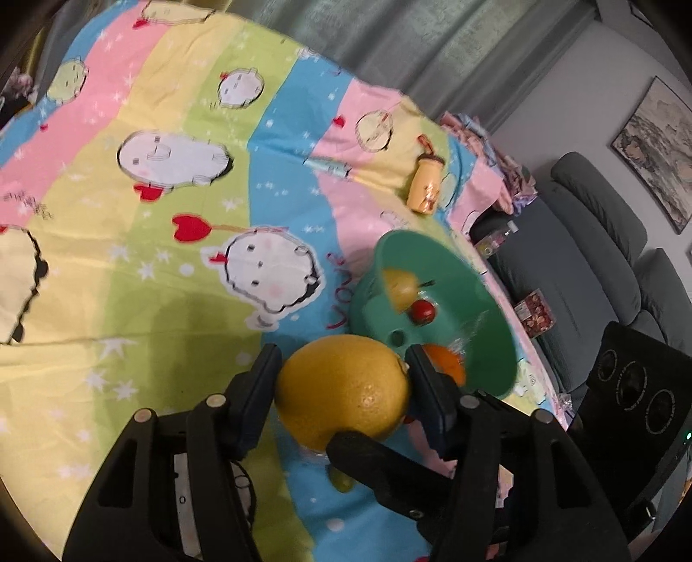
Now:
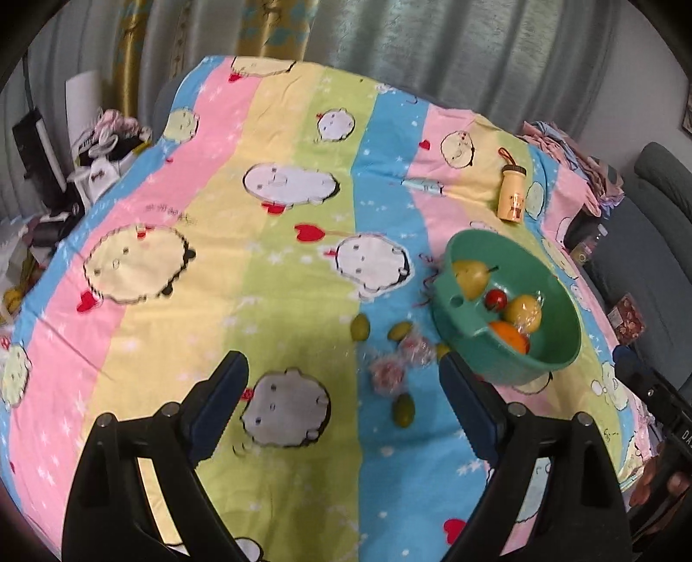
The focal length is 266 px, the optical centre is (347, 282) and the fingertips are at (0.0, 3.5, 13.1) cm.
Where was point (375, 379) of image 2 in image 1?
[298, 440]
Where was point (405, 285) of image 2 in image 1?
[314, 300]
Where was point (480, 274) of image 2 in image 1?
[410, 289]
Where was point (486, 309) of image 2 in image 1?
[413, 324]
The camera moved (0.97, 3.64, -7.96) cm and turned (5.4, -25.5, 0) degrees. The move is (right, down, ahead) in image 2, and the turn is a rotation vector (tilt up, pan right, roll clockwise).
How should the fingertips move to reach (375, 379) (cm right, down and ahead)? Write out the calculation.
In image 1: (298, 440)
Lens distortion: too large to triangulate
Depth: about 21.4 cm
Right of the camera: about 2.4 cm
Down from the camera: about 8.2 cm
From the fingertips = (right, down, depth) - fingertips = (2.4, 8.2, 21.4) - (0.0, 3.5, 13.1) = (2.4, 4.7, 8.3) cm
Between the fingers? no
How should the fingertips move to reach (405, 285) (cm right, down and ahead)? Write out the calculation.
In image 1: (314, 300)
Lens distortion: small
Corrected for the turn = (314, 300) rotated by (-5.4, 25.5, 0) degrees = (436, 327)
Disparity in y = 327 - 285 = 42 px
Pixels from centre = 327 - 282 = 45 px
Depth = (focal length * move down - pixels from centre * move ahead) / disparity = (266 * 3.64 - 45 * (-7.96)) / 42 = (968.24 - (-358.2)) / 42 = 1326.44 / 42 = 31.6 cm
Right of the camera = (x - centre x) * depth / focal length = (405 - 347) * 31.6 / 266 = 6.9 cm
Down from the camera = (y - centre y) * depth / focal length = (285 - 282) * 31.6 / 266 = 0.4 cm
From the fingertips = (right, down, depth) - fingertips = (6.9, 0.4, 31.6) - (0.0, 3.5, 13.1) = (6.9, -3.1, 18.5) cm
Between the fingers? no
